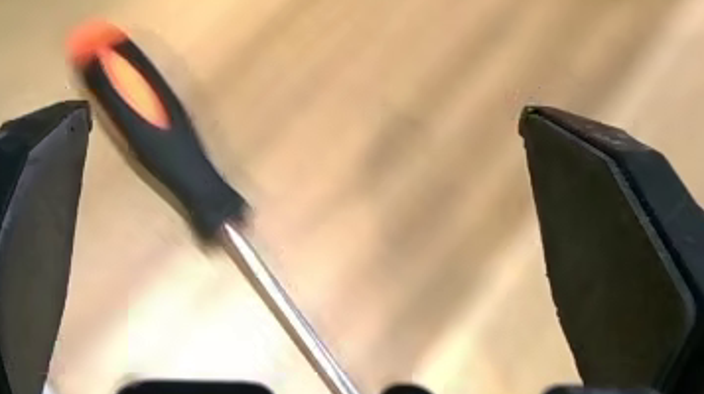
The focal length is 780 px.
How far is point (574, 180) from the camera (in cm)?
10.7
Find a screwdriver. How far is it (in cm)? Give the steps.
Pixel: (156, 132)
Edges: (85, 26), (325, 385)
Size in the image = sqrt((325 - 85)**2 + (385 - 26)**2) = 432 px
Physical size ~ 14.1 cm
Distance = focal length * physical size / size in the image = 780 * 14.1 / 432 = 25.5 cm
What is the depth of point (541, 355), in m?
0.237
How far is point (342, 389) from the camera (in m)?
0.230
